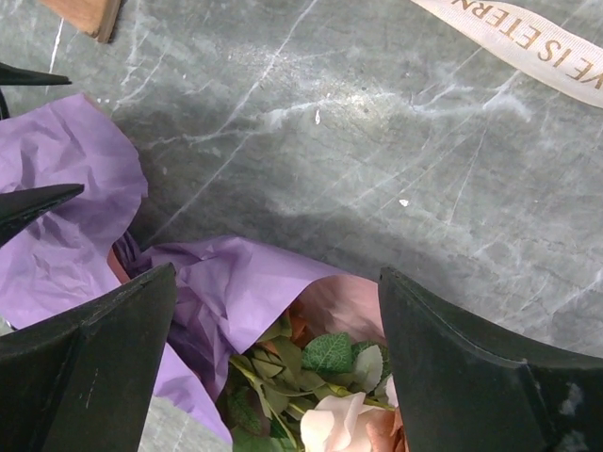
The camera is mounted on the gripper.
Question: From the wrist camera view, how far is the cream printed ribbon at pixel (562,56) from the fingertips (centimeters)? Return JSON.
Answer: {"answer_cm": 16.4}

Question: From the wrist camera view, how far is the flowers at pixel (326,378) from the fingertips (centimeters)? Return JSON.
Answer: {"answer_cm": 12.5}

